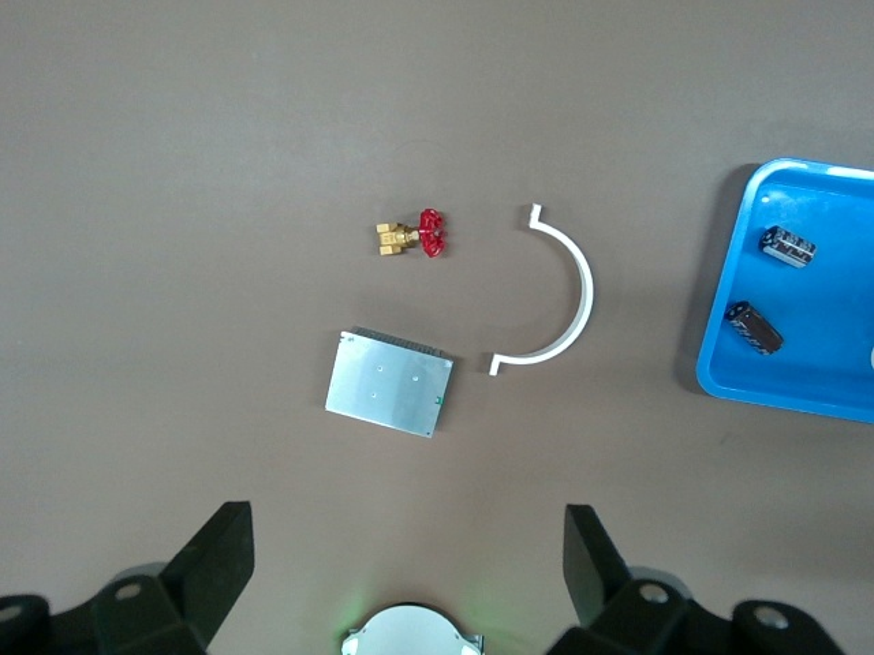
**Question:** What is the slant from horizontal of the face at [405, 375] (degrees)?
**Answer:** 1°

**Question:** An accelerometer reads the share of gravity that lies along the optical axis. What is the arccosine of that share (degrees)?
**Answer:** 13°

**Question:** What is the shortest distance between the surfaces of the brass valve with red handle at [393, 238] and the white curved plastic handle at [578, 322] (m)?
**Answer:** 0.087 m

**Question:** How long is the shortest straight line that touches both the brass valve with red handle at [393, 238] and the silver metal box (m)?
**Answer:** 0.086 m

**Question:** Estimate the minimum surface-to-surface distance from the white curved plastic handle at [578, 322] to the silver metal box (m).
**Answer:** 0.043 m

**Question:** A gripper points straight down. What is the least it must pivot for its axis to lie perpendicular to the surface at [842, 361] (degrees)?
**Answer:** 1°

